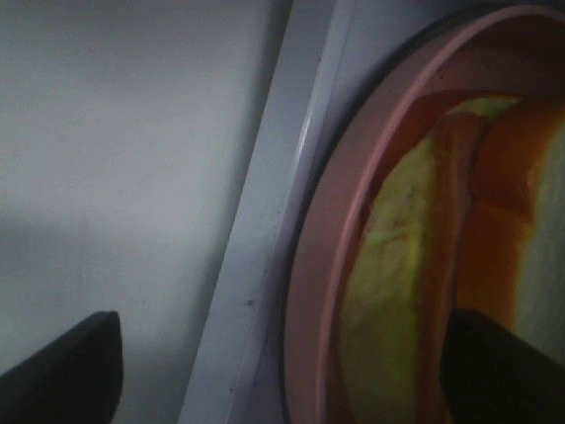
the shallow round pink plate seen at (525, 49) left/right from fingers = 3.9 in right.
the shallow round pink plate z-depth = 7.9 in.
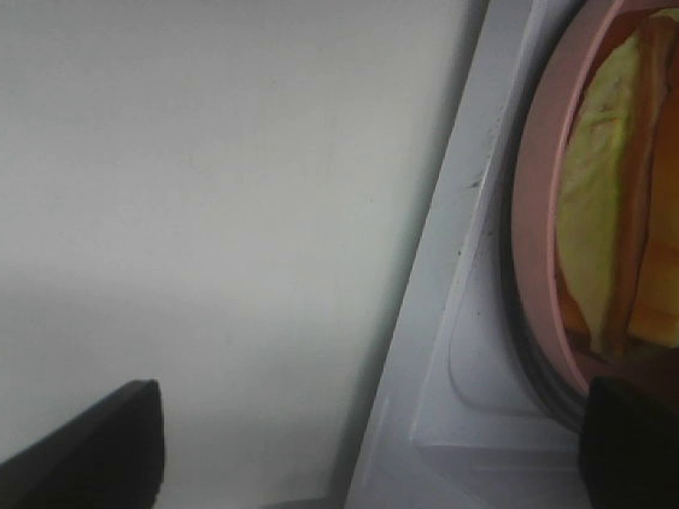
the shallow round pink plate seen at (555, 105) left/right from fingers = 2.8 in right.
the shallow round pink plate z-depth = 8.9 in.
